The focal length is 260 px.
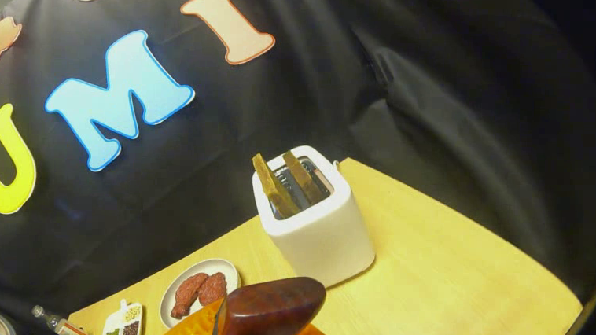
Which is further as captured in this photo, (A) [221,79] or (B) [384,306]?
(A) [221,79]

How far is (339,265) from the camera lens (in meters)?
0.30

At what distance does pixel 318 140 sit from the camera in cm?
73.3

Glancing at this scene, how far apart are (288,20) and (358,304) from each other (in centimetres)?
79.7

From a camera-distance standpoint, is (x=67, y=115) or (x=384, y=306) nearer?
(x=384, y=306)

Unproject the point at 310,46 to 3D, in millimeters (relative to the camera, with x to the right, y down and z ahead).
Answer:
(58, -407, 669)

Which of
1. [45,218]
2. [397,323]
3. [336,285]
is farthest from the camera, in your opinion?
[45,218]

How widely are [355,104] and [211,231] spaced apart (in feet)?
1.95

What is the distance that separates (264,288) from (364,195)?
455 mm

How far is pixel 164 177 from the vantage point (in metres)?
0.56

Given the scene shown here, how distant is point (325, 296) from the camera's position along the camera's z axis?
0.244 ft

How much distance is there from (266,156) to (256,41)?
0.38m

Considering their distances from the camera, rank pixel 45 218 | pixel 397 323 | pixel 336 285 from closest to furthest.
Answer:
pixel 397 323, pixel 336 285, pixel 45 218

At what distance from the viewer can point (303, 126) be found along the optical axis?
2.320 ft

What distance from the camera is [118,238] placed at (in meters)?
0.53

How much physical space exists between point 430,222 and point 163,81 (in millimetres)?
667

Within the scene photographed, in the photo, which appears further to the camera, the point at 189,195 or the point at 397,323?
the point at 189,195

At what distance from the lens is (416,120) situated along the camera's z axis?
26.30 inches

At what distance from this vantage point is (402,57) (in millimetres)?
622

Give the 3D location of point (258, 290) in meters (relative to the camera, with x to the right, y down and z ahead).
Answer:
(-0.011, 0.046, 0.072)

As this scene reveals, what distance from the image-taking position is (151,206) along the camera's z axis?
0.56 metres

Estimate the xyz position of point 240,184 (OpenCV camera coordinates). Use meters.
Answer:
(-0.151, 0.050, 0.644)
